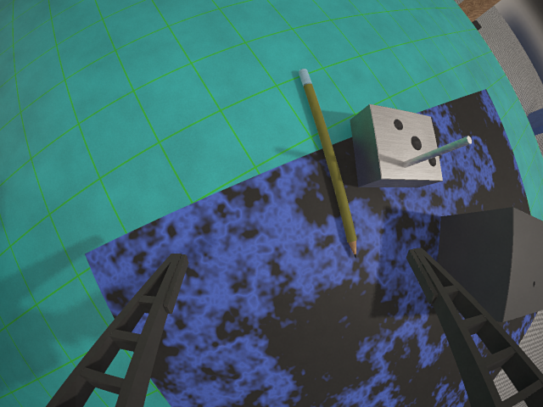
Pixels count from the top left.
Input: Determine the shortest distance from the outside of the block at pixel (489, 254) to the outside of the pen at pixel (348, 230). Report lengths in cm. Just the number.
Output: 9.1
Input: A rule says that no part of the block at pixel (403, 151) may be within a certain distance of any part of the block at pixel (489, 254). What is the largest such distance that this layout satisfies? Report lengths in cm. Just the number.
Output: 3.8
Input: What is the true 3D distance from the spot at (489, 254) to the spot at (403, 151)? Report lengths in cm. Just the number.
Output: 10.3
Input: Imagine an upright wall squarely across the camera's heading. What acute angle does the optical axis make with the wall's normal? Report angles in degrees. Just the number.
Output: 75
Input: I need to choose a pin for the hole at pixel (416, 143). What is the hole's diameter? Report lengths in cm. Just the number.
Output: 1.1
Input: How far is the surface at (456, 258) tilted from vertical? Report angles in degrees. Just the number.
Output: 0
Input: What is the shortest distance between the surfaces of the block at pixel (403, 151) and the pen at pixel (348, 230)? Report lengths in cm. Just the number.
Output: 1.5
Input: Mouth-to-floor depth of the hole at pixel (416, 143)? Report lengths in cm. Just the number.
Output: 0.6
